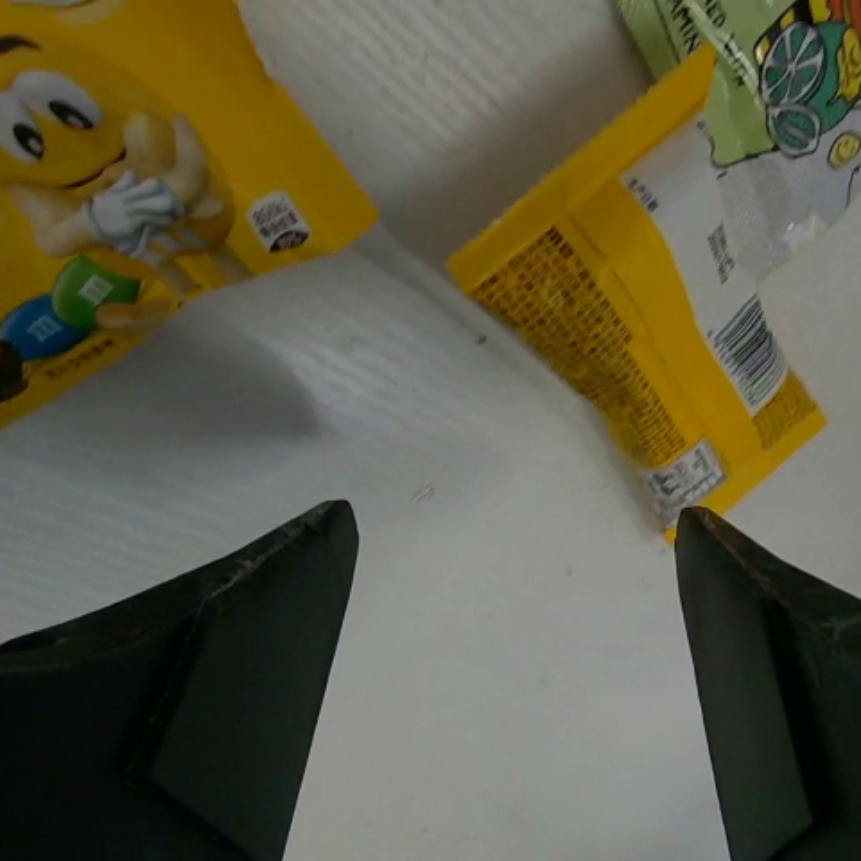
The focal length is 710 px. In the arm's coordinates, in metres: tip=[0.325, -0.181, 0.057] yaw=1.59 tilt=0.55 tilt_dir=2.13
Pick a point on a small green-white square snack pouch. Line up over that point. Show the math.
Small green-white square snack pouch: pixel (827, 88)
Spot straight below the gripper: (445, 426)
Error right in the image ≈ 0.093 m
Error up in the image ≈ 0.073 m
Image right, in the arm's axes = (cos(yaw), sin(yaw)) = (cos(1.59), sin(1.59)) = (-0.019, 1.000)
Image up, in the arm's axes = (-sin(yaw), cos(yaw)) = (-1.000, -0.019)
Move = error right × image right + error up × image up = 0.093 × (-0.019, 1.000) + 0.073 × (-1.000, -0.019) = (-0.075, 0.092) m
New position = tip + move = (0.325, -0.181) + (-0.075, 0.092) = (0.250, -0.089) m
Length of the move = √((-0.075)² + 0.092²) = 0.119 m
Lined up before moving (within 0.02 m)? 0.119 ≥ 0.02, so no
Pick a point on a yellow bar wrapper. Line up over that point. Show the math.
Yellow bar wrapper: pixel (612, 268)
Spot straight below the gripper: (445, 426)
Error right in the image ≈ 0.030 m
Error up in the image ≈ 0.045 m
Image right, in the arm's axes = (cos(yaw), sin(yaw)) = (cos(1.59), sin(1.59)) = (-0.019, 1.000)
Image up, in the arm's axes = (-sin(yaw), cos(yaw)) = (-1.000, -0.019)
Move = error right × image right + error up × image up = 0.030 × (-0.019, 1.000) + 0.045 × (-1.000, -0.019) = (-0.046, 0.029) m
New position = tip + move = (0.325, -0.181) + (-0.046, 0.029) = (0.279, -0.152) m
Length of the move = √((-0.046)² + 0.029²) = 0.054 m
Lined up before moving (within 0.02 m)? 0.054 ≥ 0.02, so no
